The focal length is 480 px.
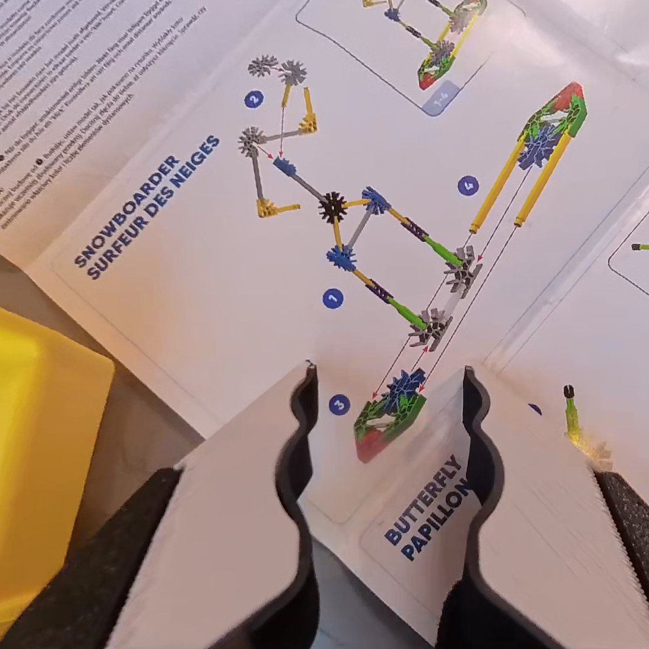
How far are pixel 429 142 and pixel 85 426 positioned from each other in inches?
5.54

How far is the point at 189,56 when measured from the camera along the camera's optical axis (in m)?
0.206

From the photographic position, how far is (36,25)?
22.2 cm

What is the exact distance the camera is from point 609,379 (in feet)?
0.457

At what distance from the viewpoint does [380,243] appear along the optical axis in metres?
0.169

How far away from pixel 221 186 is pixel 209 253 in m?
0.025

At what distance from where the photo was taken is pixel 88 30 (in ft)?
0.713

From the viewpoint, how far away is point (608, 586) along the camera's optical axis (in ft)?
0.195

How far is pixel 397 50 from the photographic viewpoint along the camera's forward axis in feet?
0.626

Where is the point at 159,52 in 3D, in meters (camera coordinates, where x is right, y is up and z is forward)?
(-0.056, 0.094, 0.210)

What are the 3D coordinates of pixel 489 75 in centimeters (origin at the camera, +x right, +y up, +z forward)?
(6.0, 8.4, 18.1)

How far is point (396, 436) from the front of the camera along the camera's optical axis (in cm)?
14.7

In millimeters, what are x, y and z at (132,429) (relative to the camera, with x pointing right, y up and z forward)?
(-62, -37, 166)

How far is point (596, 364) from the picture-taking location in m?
0.142
